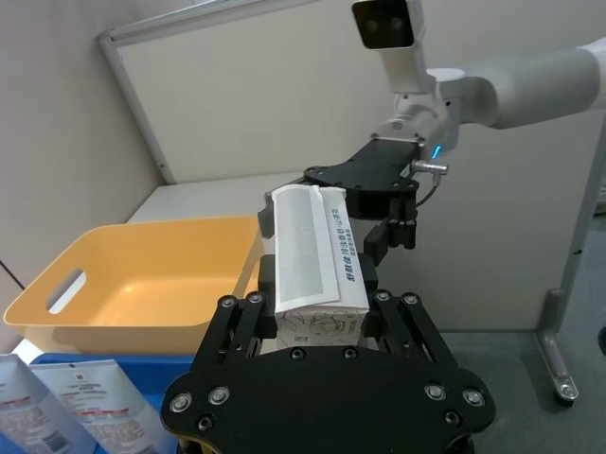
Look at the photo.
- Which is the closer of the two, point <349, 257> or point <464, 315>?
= point <349, 257>
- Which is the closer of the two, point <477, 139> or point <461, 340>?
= point <477, 139>
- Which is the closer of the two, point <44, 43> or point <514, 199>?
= point <44, 43>
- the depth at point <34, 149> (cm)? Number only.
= 62.7
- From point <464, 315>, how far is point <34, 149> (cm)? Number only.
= 125.3
